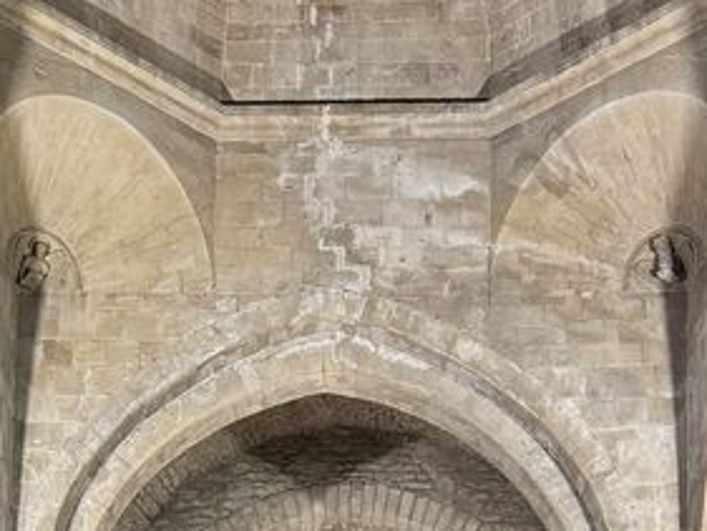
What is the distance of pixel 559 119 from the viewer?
67.3 feet

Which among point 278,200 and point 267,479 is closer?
point 278,200

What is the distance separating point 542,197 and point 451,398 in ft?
6.10

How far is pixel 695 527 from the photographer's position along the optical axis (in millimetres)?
20228

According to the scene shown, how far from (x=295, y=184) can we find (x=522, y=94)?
2144 mm

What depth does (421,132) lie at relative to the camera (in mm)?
21274

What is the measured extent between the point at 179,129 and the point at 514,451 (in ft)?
12.8

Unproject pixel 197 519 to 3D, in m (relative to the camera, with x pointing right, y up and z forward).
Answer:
(-1.56, -2.53, 24.99)

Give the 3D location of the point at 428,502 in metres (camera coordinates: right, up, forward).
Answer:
(0.75, -2.36, 25.05)

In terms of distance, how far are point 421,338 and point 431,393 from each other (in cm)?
49

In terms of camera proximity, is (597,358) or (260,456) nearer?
(597,358)

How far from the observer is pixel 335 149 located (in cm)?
2145

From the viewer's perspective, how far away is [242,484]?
25178 mm

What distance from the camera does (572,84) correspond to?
20.2 m

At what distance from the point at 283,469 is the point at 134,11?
651 cm

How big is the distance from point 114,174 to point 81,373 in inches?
70.4

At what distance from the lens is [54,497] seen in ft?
68.7

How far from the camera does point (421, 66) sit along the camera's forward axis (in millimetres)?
21382

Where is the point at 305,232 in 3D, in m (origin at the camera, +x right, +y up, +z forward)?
(-0.40, 0.28, 21.32)

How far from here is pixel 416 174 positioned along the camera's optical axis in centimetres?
2139

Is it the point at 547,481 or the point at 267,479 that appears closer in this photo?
the point at 547,481
